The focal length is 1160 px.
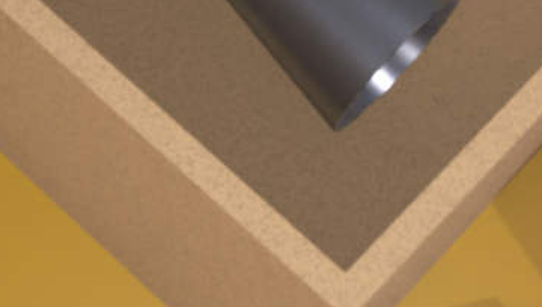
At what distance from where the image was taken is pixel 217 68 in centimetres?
59.5

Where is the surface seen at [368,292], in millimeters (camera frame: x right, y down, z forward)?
(32, 46, 378)

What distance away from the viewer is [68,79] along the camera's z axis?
1.340 ft

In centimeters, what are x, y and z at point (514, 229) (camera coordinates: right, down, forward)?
(12.2, 3.8, 57.8)

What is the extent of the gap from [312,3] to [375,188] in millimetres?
120

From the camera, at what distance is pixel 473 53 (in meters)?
0.613

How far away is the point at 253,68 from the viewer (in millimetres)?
597

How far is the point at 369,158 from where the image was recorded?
583 mm

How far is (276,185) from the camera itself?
0.572 m

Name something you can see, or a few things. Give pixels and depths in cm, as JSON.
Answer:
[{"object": "cup", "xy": [330, 2], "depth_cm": 49.3}]

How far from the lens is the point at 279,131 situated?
0.584m

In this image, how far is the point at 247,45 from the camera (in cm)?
60.2
